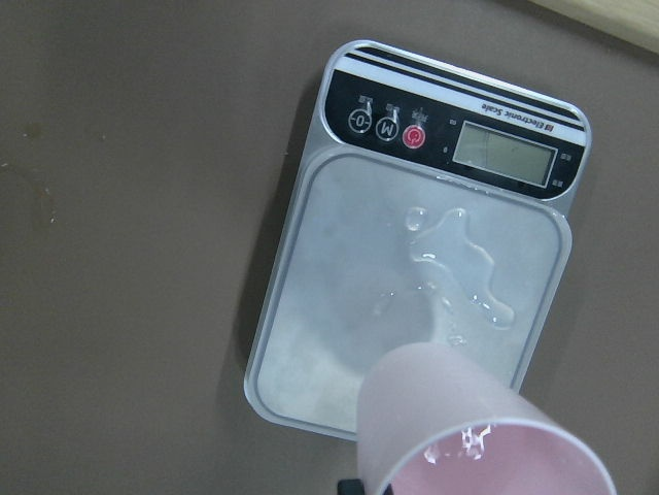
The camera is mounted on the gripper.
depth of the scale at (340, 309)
Looks like 24.1 centimetres.
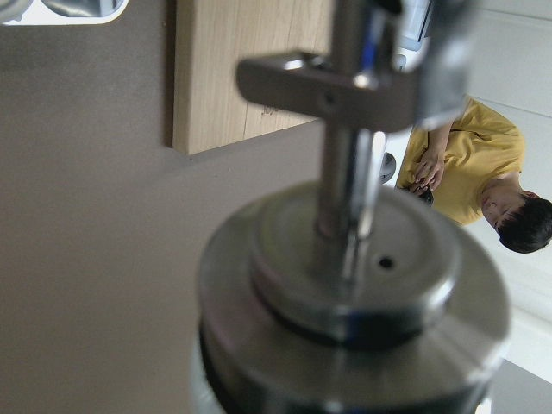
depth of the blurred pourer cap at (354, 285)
Looks like 11.1 centimetres.
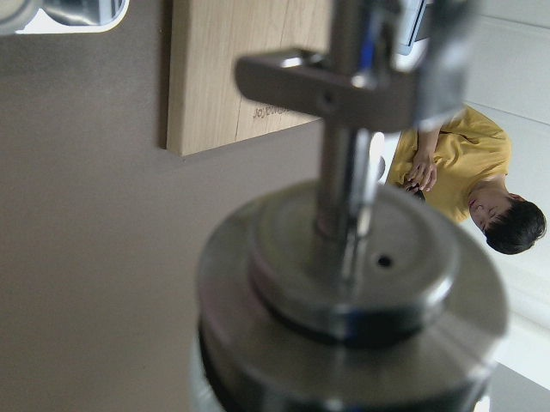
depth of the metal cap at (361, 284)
Looks like 11.1 centimetres.
